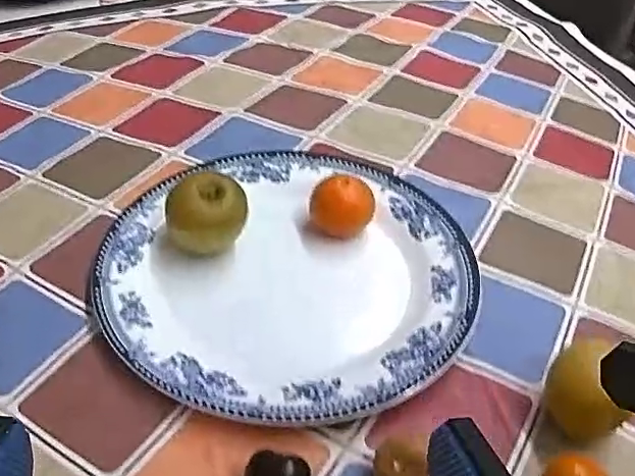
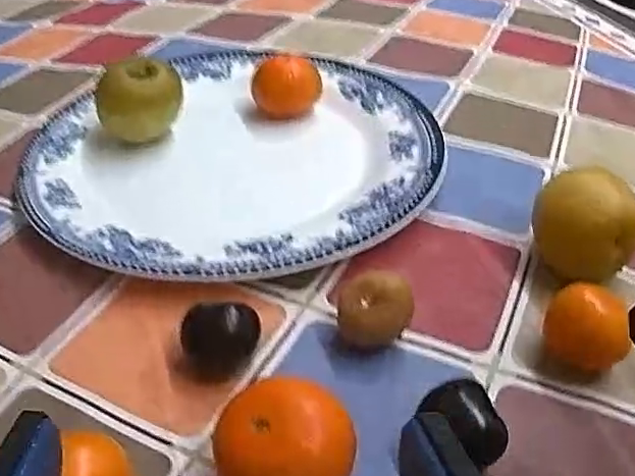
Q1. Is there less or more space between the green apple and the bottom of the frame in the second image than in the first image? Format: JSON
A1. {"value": "more"}

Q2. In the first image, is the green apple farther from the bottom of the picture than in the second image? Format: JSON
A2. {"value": "no"}

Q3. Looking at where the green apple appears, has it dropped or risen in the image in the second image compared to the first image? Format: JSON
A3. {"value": "risen"}

